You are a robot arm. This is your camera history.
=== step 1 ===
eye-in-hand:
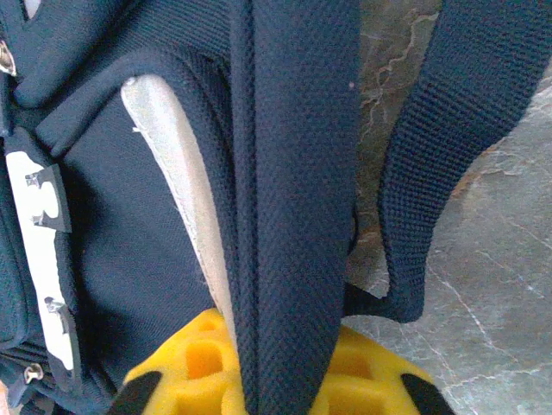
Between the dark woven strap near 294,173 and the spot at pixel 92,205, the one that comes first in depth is the dark woven strap near 294,173.
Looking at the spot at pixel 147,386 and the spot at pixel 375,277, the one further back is the spot at pixel 375,277.
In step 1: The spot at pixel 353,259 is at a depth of 0.115 m.
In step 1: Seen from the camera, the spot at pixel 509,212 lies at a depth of 0.090 m.
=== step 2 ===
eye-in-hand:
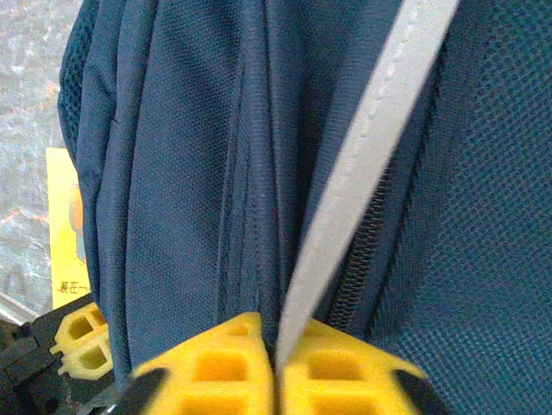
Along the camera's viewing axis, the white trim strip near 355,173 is 0.061 m out.
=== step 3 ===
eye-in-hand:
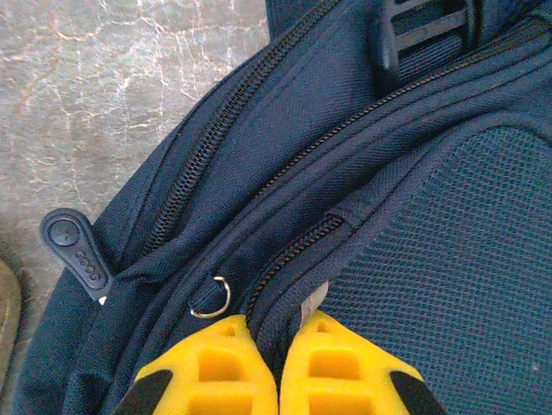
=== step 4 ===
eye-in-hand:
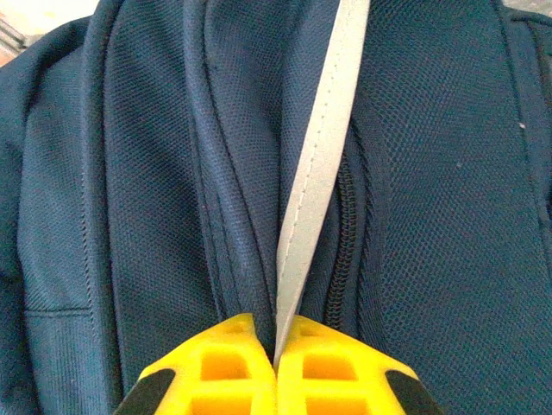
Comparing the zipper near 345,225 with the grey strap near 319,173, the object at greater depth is the zipper.
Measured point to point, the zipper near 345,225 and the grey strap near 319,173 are 0.027 m apart.
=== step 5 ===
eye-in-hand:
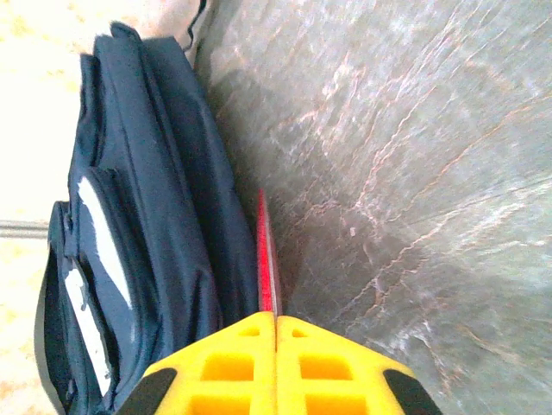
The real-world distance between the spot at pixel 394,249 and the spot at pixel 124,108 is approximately 0.176 m.
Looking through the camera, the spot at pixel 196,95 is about 0.235 m away.
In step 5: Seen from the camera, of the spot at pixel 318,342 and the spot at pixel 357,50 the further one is the spot at pixel 357,50.
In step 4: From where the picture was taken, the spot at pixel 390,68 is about 0.111 m away.
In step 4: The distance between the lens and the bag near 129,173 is 0.094 m.
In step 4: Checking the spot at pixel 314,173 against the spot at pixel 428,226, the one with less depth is the spot at pixel 314,173.
